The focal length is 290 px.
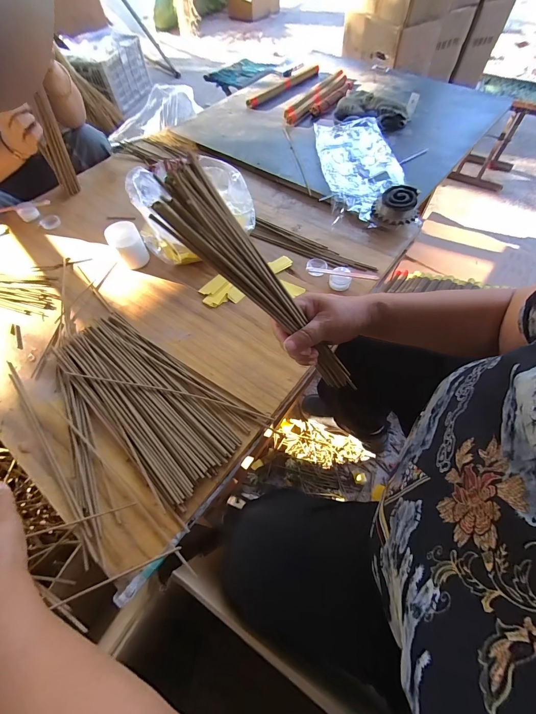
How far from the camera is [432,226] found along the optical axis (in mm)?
1158

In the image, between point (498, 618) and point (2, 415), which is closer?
point (498, 618)

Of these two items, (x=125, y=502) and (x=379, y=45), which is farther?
(x=379, y=45)

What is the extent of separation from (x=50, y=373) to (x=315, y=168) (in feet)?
2.224

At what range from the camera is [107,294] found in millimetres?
535

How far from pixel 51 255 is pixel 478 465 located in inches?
29.29

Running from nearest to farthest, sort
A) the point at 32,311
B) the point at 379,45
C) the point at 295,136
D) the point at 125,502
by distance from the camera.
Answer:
1. the point at 125,502
2. the point at 32,311
3. the point at 295,136
4. the point at 379,45

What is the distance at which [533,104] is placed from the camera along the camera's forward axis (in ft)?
3.541

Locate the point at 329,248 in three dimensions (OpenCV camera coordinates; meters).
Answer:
(0.120, -0.212, 0.566)

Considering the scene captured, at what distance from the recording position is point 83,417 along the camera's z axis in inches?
15.96

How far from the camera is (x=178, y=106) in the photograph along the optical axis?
1.059 m

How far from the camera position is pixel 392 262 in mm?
544

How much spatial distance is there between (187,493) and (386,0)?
2.066m

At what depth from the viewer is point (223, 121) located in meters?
0.805

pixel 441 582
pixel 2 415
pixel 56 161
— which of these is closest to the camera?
pixel 441 582

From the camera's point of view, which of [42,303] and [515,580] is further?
[42,303]

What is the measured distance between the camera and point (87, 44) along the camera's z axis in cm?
165.5

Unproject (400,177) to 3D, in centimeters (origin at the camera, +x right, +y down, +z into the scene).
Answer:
(28.7, -38.7, 62.7)

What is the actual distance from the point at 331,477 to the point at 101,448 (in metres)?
0.571

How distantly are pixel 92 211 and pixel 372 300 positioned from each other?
2.156ft

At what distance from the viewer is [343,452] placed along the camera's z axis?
2.592 feet

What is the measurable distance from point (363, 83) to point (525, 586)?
3.915 ft

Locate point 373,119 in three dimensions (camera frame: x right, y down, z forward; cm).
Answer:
(26.4, -59.2, 72.5)
